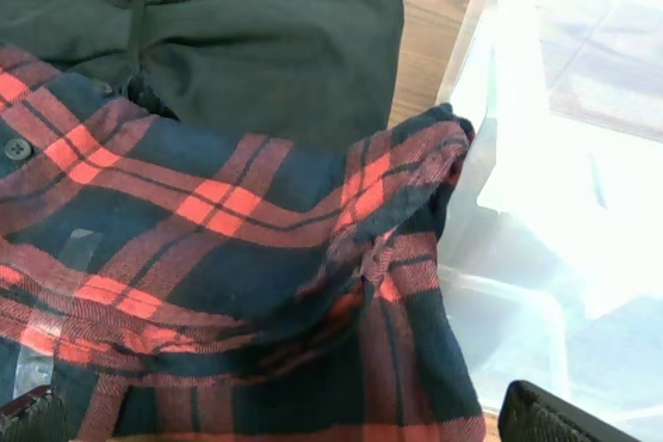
Q1. Which side of the gripper jaws is the red plaid shirt at 157,261 on in the image, right or left?
A1. left

Q2. In the camera frame, which vertical direction should the end effector take to reach the black garment at 269,63: down or up?
A2. up

Q3. Direction check: does moving the black garment at 269,63 to the red plaid shirt at 157,261 mean going left or right in the image?
A3. left

Q4. Considering only the vertical axis of the image, is the red plaid shirt at 157,261 down or up from the black garment at 269,63?
A4. down

